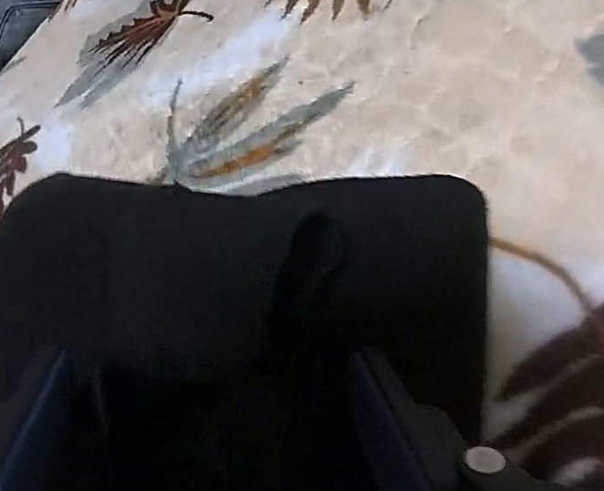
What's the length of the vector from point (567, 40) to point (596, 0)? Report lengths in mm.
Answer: 27 mm
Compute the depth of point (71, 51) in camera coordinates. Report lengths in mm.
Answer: 421 mm
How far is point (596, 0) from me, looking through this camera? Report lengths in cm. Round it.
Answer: 18 cm
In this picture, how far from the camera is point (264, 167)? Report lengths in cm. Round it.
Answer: 23 cm
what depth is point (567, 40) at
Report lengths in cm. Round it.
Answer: 18 cm
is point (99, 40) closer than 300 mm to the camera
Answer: no
